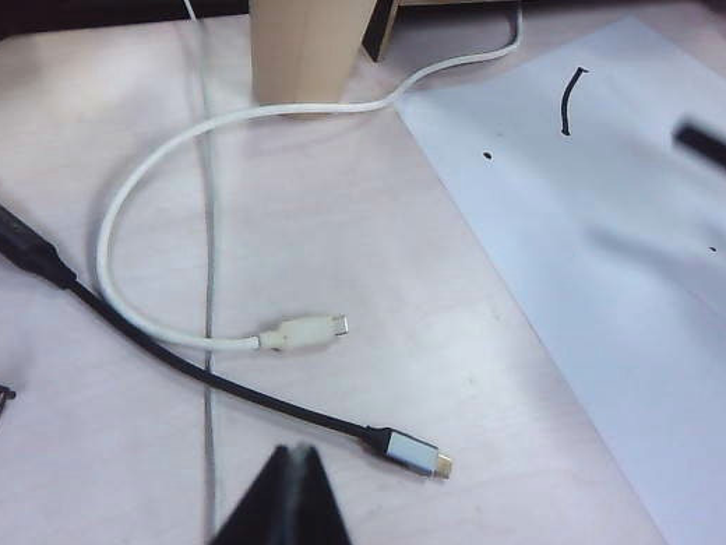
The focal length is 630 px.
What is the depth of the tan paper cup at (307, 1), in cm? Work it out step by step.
Real size ≈ 6.4 cm
Edges: (250, 3), (376, 0)
Apparent size = √((376 − 250)² + (3 − 0)²) = 126 px
Distance = focal length × real size / apparent size = 630 × 6.4 / 126 = 32.0 cm
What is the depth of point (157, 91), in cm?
35.4
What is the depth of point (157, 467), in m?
0.23
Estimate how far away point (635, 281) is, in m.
0.34
